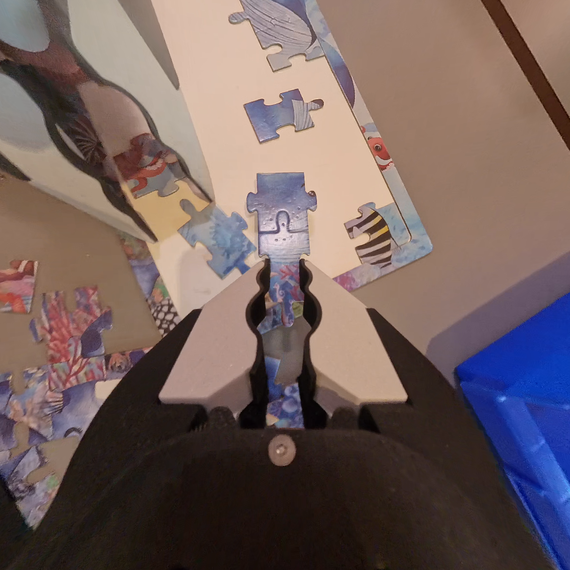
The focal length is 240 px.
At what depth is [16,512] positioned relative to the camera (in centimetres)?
14.3

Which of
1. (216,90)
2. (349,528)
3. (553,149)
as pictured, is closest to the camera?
(349,528)

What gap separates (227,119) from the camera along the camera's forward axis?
0.603 ft

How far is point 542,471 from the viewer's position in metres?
0.133

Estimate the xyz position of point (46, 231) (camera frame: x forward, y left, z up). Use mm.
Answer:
(162, 161, 36)

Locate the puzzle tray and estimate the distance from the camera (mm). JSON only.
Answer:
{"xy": [216, 77], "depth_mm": 186}

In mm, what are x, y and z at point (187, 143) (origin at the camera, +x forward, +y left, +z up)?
(135, 55, 80)

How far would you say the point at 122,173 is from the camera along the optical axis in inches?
6.73

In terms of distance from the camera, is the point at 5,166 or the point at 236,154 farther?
the point at 236,154

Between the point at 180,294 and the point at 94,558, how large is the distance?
0.472 feet

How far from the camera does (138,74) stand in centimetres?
10.8

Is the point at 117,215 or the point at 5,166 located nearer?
the point at 5,166

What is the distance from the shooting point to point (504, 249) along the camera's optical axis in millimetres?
202

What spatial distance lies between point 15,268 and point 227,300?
0.543 ft

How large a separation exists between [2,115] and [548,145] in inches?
14.83

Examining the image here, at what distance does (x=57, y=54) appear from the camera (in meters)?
0.128

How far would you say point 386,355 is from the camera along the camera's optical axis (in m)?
0.075

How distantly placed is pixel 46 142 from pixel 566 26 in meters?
0.440
